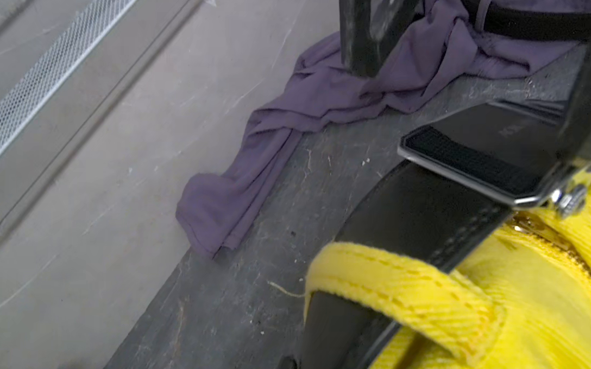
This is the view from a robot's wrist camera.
**Is the spot at pixel 252,55 out past 77 cm from the camera? Reply YES or NO.**
NO

**Depth reading at the spot at pixel 146,299?**
59.6 cm, roughly.

**depth of the spot at pixel 124,199**
It's roughly 53.4 cm from the lens.

